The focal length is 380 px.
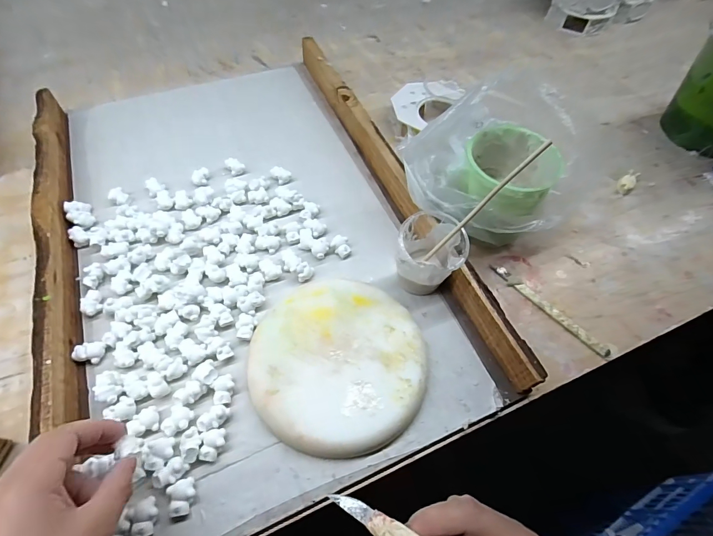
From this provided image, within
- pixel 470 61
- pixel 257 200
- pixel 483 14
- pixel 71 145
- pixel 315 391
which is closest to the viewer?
pixel 315 391

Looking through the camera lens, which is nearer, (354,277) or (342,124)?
(354,277)

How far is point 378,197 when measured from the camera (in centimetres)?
48.1

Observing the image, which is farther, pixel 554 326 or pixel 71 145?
pixel 71 145

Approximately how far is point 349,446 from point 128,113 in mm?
552

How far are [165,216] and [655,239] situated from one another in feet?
1.968

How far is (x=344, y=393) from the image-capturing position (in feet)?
1.086

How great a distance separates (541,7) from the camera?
0.758 metres

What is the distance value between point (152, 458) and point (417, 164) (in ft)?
1.217

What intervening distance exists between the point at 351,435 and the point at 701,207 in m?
0.541

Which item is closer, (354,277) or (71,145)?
(354,277)

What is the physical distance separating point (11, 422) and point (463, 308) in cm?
42.9

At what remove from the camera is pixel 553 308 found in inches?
16.00

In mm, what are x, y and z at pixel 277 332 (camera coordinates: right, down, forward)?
(-75, 62, 359)

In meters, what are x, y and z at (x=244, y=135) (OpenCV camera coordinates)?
(-0.155, -0.183, 0.523)

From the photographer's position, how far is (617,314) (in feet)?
1.351

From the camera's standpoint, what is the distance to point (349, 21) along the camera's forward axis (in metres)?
0.731

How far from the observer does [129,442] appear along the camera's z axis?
0.918 ft

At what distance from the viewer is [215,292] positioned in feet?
1.258

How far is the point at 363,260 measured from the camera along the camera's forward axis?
0.430 meters

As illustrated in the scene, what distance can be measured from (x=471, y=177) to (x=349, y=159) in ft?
0.600

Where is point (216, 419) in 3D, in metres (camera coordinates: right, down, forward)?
(-0.118, 0.128, 0.318)

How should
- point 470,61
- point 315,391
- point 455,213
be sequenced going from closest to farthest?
point 315,391, point 455,213, point 470,61
